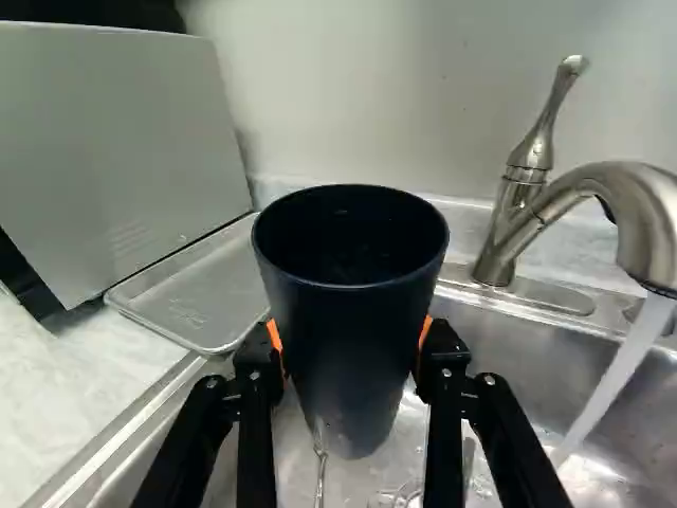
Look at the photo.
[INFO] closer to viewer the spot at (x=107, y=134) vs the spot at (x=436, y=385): the spot at (x=436, y=385)
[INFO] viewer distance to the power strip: no power strip visible
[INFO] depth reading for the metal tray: 39 centimeters
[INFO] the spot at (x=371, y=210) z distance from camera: 14 centimeters
